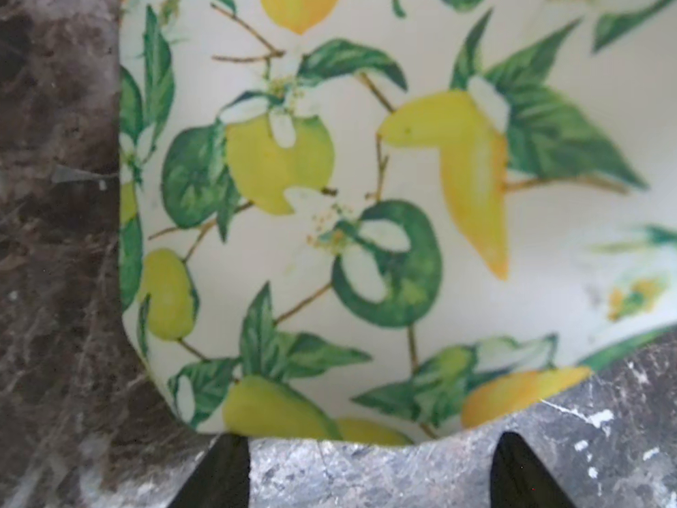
The Euclidean distance from the lemon skirt at (392, 111) to point (245, 502) measures 8.2 cm.
Looking at point (164, 342) and the lemon skirt at (392, 111), the camera sits closer to the lemon skirt at (392, 111).
When point (59, 406) and point (628, 488) are compared by distance to the camera, the closer is point (59, 406).
Checking point (588, 470) against point (41, 182), the farther from the camera turns out to be point (588, 470).
The depth of point (245, 502) is 10.5 cm.
The distance from the camera to point (74, 87) comes out to 11.0 cm.
The estimated distance from point (74, 87) to point (41, 182) is 2.2 cm.
